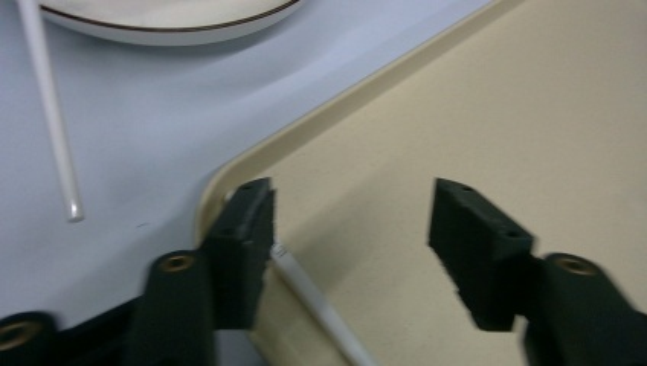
Tell me if the chopstick at column 312, row 299 is nearer to the camera than 0.3 m. Write 1 for yes and 0 for no. Answer: 1
depth of the point at column 275, row 186
(Unit: metres) Answer: 0.145 m
Say which is more distant from the camera: the point at column 397, row 147 or the point at column 560, row 284. Answer: the point at column 397, row 147
Taking depth into account, what's the distance between the chopstick at column 312, row 299 and the point at column 397, row 147, in metres? Answer: 0.084 m
Determine whether the point at column 601, row 75 or the point at column 232, row 311 is closer to the camera. Answer: the point at column 232, row 311
i need the depth for the point at column 269, row 298
(Unit: metres) Answer: 0.126 m
